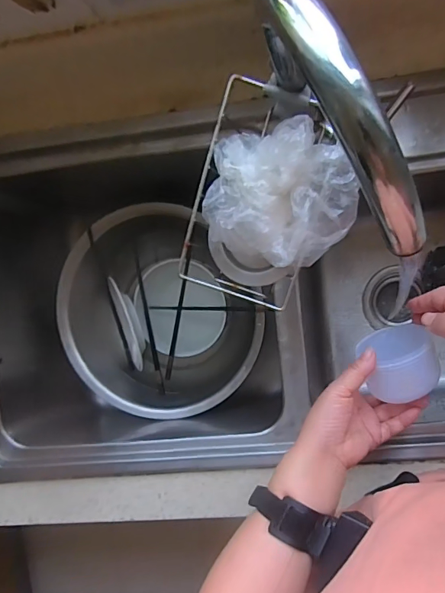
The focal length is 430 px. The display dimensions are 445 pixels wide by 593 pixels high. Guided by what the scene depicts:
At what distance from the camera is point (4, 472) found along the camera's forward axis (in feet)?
1.945

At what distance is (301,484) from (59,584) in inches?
60.10

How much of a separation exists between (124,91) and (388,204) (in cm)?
46.3

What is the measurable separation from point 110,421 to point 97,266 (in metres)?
0.267

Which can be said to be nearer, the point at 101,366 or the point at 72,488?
the point at 72,488

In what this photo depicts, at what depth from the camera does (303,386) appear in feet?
1.652

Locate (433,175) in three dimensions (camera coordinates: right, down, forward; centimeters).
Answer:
(30.7, -17.0, 60.4)

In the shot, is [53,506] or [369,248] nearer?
[53,506]

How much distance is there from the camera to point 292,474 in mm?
359

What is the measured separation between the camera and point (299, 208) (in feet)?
1.111

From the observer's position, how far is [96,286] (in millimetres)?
726

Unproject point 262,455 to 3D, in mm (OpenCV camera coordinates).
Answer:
(52, 201, 511)

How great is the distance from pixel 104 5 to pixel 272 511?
491mm

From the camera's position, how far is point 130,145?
57.4 centimetres

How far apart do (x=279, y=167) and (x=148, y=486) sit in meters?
0.427

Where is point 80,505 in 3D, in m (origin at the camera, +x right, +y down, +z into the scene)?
(-0.181, 0.280, 0.573)

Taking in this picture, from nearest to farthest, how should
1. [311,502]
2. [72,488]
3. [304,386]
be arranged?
[311,502] < [304,386] < [72,488]

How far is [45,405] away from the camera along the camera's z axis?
2.249 ft

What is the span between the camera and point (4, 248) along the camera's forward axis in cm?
66.9

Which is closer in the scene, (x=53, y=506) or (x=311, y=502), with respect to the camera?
(x=311, y=502)

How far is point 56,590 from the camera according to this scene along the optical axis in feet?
4.820

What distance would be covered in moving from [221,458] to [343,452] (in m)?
0.204

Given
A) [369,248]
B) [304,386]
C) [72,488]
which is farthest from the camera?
[369,248]
